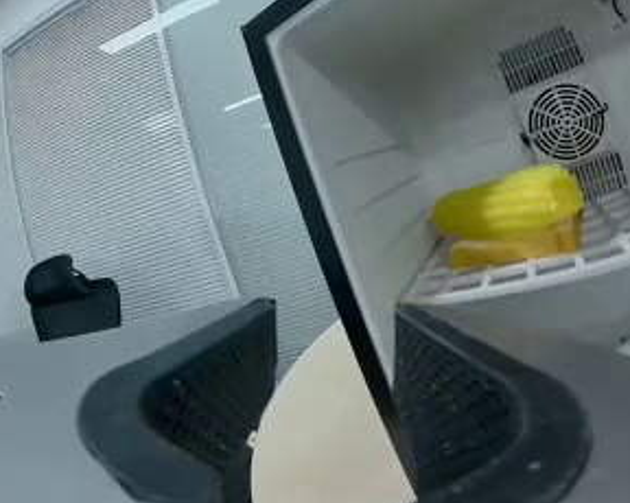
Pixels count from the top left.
The camera is separated from pixel (537, 49) by 26 cm.
Out of pixel (554, 84) and the corn at pixel (517, 208), the one further from the camera is pixel (554, 84).
distance from pixel (537, 49) to the corn at pixel (517, 208) is roughly 20 cm
Measured from the camera, the closer of pixel (480, 211) and pixel (86, 127) is pixel (480, 211).
From pixel (86, 127) to pixel (480, 211) it is 174 cm.
The actual distance between pixel (554, 84) and pixel (147, 62) is close to 156 cm.
